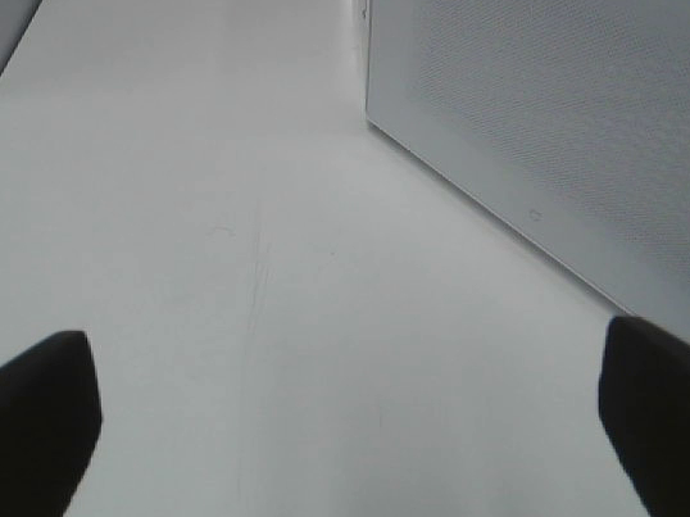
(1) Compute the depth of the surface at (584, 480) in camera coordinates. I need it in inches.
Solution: It's roughly 14.4 inches from the lens.
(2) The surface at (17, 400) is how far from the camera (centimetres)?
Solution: I'd say 9.7 centimetres.
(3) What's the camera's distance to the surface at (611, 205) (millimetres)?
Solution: I'd say 386 millimetres.
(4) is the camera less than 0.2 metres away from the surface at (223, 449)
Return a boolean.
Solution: False
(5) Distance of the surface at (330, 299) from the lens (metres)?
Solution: Around 0.442 metres.
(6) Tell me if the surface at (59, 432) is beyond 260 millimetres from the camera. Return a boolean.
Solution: False
